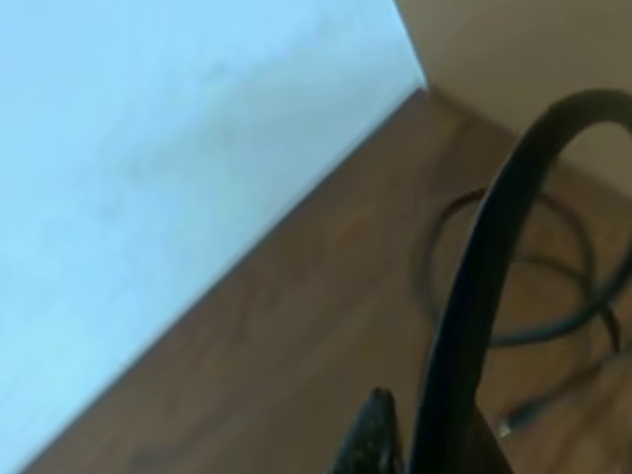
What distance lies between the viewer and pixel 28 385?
0.570m

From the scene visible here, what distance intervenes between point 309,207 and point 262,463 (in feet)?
0.723

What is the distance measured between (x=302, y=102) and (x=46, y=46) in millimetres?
212

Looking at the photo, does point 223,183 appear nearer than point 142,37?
No

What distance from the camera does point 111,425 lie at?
60.2 centimetres

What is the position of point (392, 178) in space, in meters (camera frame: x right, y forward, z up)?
(0.068, 0.633, 0.051)

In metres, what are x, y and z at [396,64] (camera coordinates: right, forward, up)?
(0.074, 0.648, 0.156)

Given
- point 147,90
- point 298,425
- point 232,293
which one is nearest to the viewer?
point 147,90

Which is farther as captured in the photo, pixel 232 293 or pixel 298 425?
pixel 232 293

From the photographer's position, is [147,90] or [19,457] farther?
[19,457]

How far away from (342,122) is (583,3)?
269mm

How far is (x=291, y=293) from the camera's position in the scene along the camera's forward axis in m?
0.608

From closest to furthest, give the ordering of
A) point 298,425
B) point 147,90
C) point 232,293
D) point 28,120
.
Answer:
point 28,120, point 147,90, point 298,425, point 232,293

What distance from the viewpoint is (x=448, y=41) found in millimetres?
572

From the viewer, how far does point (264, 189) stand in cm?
62.2

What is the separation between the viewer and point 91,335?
58.6 centimetres

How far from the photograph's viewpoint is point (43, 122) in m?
0.474

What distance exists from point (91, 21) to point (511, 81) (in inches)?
11.87

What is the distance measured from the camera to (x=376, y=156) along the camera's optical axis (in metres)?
0.654

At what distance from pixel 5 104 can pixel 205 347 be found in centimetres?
24.9

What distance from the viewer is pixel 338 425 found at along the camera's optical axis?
0.531m

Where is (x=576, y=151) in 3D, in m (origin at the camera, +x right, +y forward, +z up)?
(0.206, 0.554, 0.067)

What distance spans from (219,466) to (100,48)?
30.3 cm
